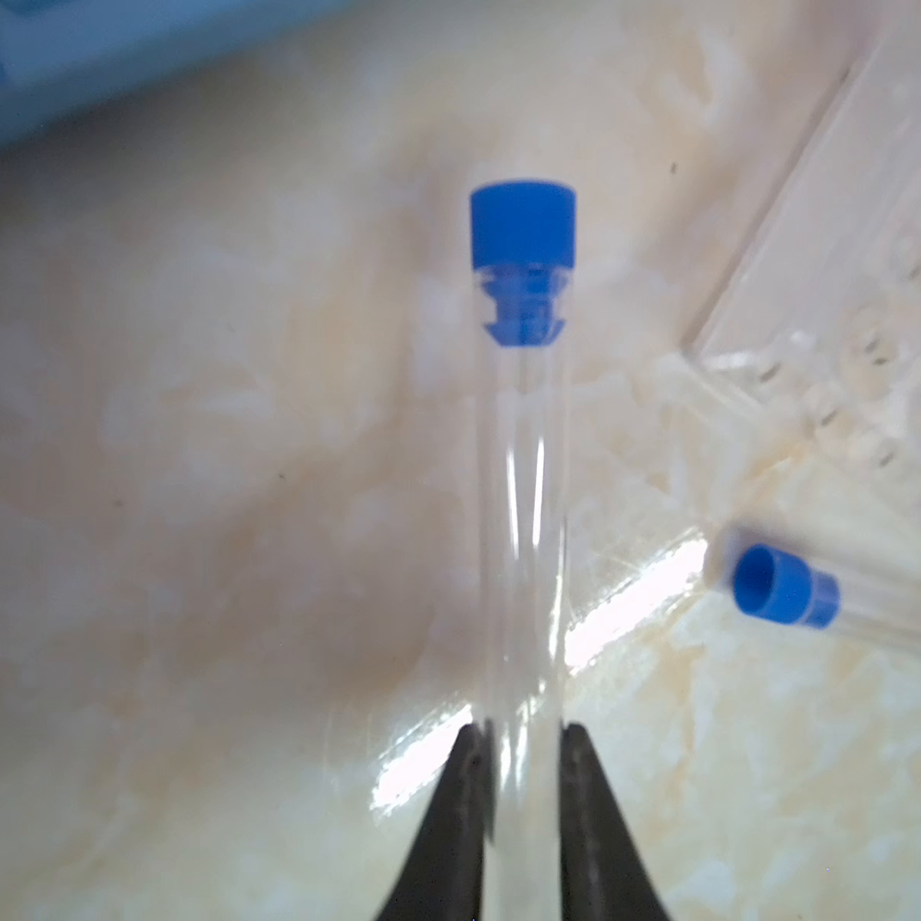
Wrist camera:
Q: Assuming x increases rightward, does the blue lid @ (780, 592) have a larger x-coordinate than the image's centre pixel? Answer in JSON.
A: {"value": "yes"}
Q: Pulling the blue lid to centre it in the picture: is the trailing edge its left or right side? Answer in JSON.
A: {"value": "right"}
